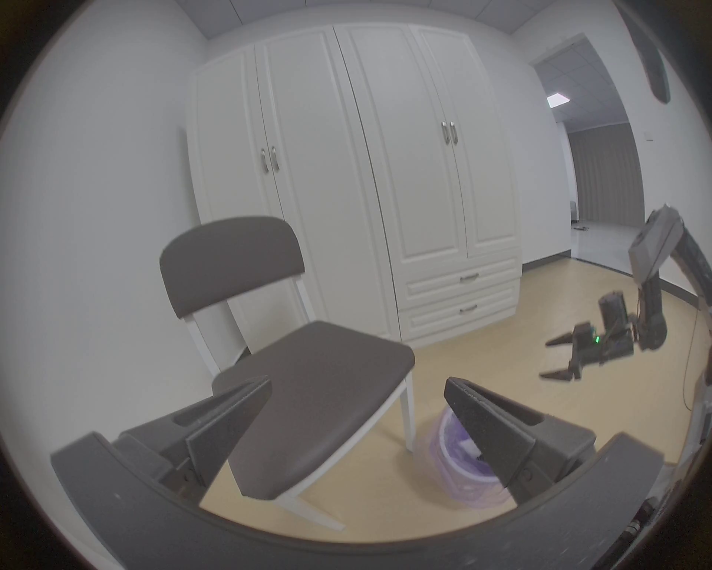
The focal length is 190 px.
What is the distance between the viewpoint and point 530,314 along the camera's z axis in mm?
963

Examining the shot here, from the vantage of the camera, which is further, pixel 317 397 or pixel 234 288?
pixel 234 288

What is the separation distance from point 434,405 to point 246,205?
1.124m

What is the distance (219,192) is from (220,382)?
2.483 feet

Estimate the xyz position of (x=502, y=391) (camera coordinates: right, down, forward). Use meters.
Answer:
(0.591, 0.425, 0.592)

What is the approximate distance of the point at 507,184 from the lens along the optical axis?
762 millimetres

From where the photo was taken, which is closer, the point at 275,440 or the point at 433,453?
the point at 275,440

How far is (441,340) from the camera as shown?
3.328ft

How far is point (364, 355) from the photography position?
0.393 m

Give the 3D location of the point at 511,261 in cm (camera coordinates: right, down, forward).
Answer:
(87.3, -13.8, 88.6)

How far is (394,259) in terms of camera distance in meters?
0.839

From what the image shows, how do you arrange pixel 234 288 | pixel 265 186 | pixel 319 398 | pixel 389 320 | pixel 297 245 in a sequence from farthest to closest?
pixel 389 320
pixel 265 186
pixel 297 245
pixel 234 288
pixel 319 398

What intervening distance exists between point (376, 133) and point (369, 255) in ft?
1.730

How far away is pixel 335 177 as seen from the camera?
2.341 ft

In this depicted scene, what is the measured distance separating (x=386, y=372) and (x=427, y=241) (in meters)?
0.668

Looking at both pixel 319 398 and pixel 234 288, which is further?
pixel 234 288

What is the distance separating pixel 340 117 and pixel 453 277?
883 millimetres

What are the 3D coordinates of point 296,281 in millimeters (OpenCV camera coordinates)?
(-189, -13, 600)

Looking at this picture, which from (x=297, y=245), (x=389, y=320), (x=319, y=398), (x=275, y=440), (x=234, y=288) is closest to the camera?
(x=275, y=440)

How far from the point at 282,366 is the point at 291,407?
0.133 metres

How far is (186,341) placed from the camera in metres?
0.708

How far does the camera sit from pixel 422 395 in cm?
71.2

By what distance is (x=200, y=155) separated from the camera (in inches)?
24.08
